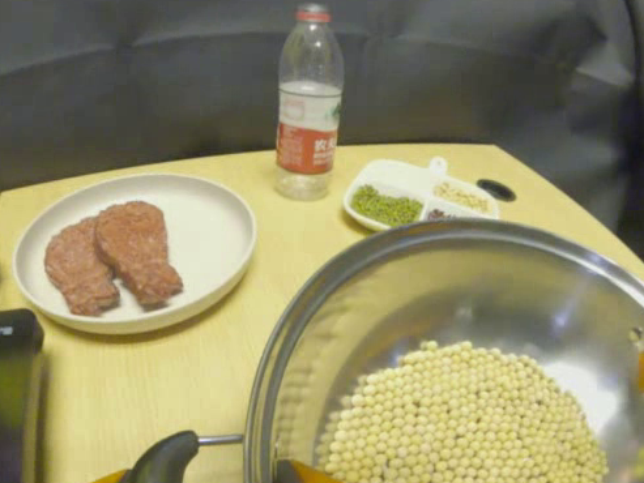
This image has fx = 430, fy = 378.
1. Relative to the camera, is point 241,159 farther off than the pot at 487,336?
yes
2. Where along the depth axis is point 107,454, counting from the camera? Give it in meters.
about 0.189 meters
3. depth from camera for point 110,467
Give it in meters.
about 0.183 meters
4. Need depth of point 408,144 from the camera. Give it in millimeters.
about 609 millimeters
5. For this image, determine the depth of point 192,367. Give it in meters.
about 0.256 meters
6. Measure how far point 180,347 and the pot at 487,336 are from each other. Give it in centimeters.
about 21.5 centimeters
